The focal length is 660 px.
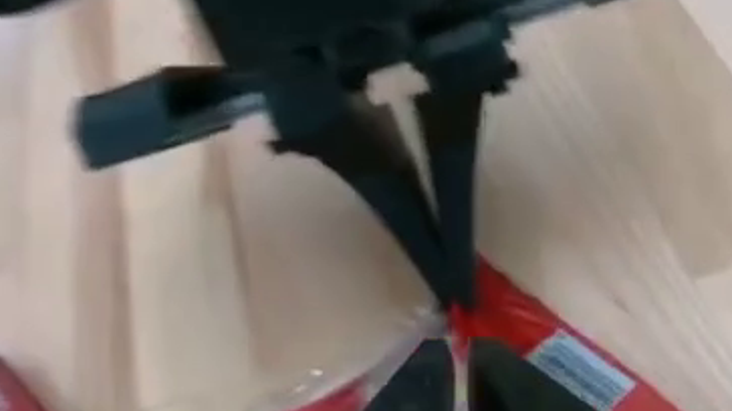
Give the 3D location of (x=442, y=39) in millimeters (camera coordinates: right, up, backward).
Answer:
(20, 44, -176)

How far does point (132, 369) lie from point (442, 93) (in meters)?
0.14

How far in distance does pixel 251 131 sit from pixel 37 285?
10.2cm

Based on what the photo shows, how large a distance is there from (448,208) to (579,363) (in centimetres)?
5.9

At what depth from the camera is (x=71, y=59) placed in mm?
319

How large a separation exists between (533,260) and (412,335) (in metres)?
0.04

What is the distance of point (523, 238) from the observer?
212mm

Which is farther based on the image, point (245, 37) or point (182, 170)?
point (182, 170)

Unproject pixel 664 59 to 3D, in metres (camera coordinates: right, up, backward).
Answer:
(0.106, 0.051, -0.231)

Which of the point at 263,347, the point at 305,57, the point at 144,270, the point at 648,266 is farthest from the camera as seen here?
the point at 144,270

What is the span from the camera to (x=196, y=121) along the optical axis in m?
0.19

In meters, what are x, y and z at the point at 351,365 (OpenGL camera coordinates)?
(-0.004, -0.051, -0.205)

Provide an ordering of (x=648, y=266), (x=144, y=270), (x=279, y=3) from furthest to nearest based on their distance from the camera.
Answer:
(x=144, y=270), (x=648, y=266), (x=279, y=3)

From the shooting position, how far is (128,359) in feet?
0.75

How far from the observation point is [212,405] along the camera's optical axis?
0.21 meters

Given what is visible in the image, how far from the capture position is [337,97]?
17.9 centimetres

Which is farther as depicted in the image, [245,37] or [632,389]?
[632,389]

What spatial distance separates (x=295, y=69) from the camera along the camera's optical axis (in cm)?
17.6

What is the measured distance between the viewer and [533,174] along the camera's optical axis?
8.74 inches

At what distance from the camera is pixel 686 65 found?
0.746 ft

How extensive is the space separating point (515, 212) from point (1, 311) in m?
0.20

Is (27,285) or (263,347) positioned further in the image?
(27,285)

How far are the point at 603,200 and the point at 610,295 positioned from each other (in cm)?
3.3
